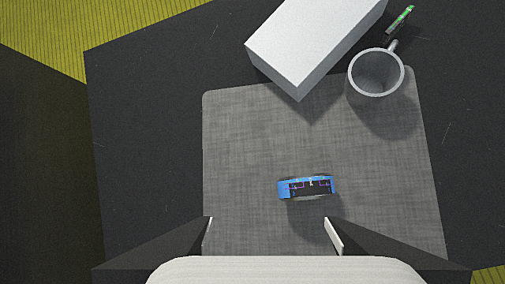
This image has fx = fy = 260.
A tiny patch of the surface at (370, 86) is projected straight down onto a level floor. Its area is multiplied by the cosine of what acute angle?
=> 0 degrees
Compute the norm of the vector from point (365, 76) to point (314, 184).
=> 0.22 m
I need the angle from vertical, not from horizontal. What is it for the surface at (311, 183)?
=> 78 degrees
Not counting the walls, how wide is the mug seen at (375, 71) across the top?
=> 0.07 m
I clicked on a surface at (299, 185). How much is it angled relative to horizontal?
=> 11 degrees
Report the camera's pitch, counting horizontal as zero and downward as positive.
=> 74 degrees
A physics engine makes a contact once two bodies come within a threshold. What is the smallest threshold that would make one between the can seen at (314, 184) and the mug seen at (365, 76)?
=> 0.12 m
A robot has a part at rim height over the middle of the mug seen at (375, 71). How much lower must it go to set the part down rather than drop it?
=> 0.07 m
